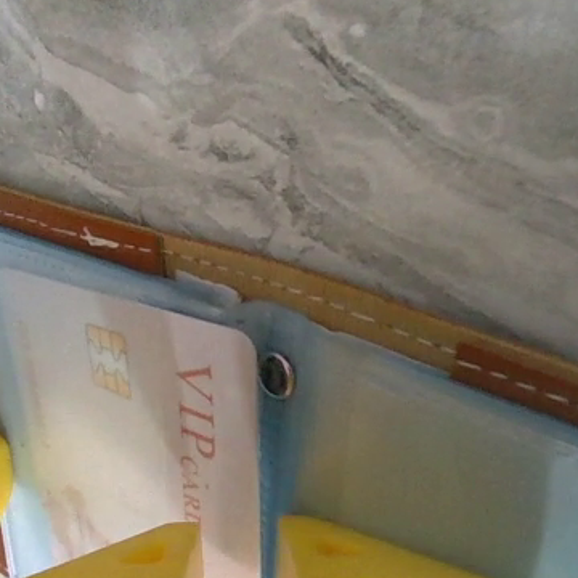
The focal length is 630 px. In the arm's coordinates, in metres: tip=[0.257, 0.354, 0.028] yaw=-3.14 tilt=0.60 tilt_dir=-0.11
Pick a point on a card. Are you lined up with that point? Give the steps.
Card: pixel (137, 442)
Going straight down, the gripper lands at: (254, 532)
Gap right in the picture ≈ -0.024 m
Gap up in the picture ≈ 0.008 m
Picture right, in the arm's axes = (cos(yaw), sin(yaw)) = (cos(-3.14), sin(-3.14)) = (-1.000, -0.002)
Picture up, in the arm's axes = (-sin(yaw), cos(yaw)) = (0.002, -1.000)
Move = gap right · picture right + gap up · picture up = -0.024 · (-1.000, -0.002) + 0.008 · (0.002, -1.000) = (0.024, -0.008) m
Target = tip + move = (0.257, 0.354) + (0.024, -0.008) = (0.281, 0.346) m
Length of the move = √(0.024² + (-0.008)²) = 0.025 m
Lined up (within 0.02 m)? 0.025 ≥ 0.02, so no
